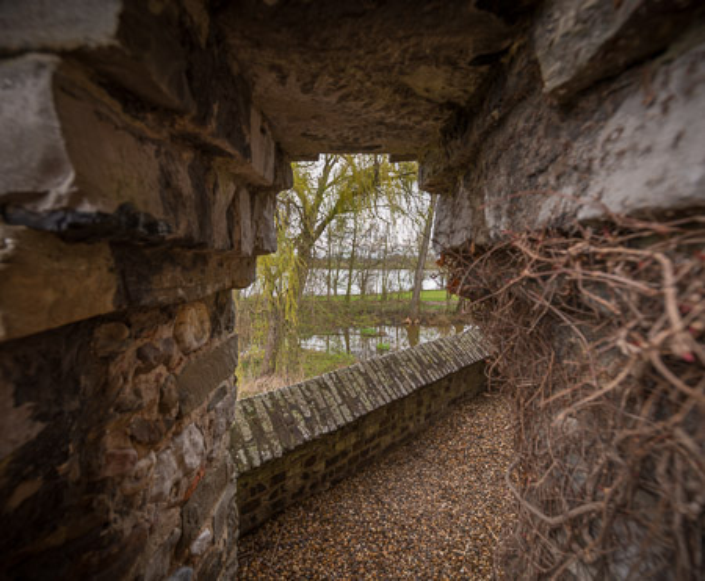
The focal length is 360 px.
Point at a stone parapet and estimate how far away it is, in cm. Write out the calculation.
Position in the image: (345, 420)
Opposite edges: (238, 476), (483, 348)
Apparent size = sqrt((483 - 238)^2 + (476 - 348)^2) = 276 px
True size: about 270.0 cm
Distance from the camera = focal length * true size / apparent size = 360 * 270.0 / 276 = 352.2 cm
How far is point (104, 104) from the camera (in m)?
1.384
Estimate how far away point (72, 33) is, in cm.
128.9
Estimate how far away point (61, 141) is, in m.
1.290
